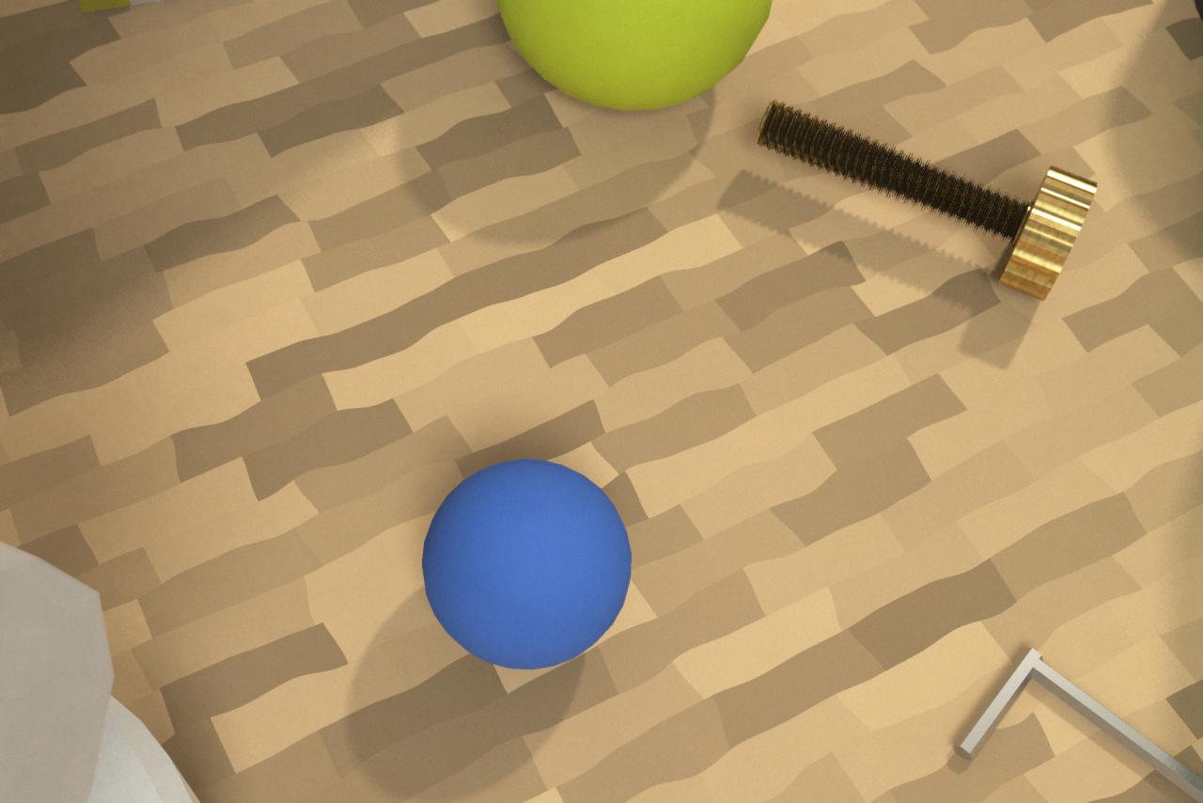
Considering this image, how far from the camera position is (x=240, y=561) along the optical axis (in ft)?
0.985

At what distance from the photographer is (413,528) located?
306 millimetres

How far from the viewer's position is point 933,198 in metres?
0.337

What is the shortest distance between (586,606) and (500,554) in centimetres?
1.9

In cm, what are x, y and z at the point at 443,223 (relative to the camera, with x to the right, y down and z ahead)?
(-3.7, -4.2, 34.6)

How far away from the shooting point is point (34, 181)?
346 millimetres

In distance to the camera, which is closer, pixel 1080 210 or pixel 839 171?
pixel 1080 210

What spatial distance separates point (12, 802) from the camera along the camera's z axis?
159mm

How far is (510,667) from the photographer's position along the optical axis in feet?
0.904

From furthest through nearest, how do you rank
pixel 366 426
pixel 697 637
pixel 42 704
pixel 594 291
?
pixel 594 291 → pixel 366 426 → pixel 697 637 → pixel 42 704

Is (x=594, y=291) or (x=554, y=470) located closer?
(x=554, y=470)

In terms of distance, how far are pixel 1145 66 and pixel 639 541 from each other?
7.57 inches

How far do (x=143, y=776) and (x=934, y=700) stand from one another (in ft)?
0.492

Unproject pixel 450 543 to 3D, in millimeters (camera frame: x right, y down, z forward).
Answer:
(-27, 26, 268)

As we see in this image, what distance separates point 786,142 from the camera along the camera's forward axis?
1.125 ft

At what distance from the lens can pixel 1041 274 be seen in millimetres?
327

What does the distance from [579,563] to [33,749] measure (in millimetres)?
120
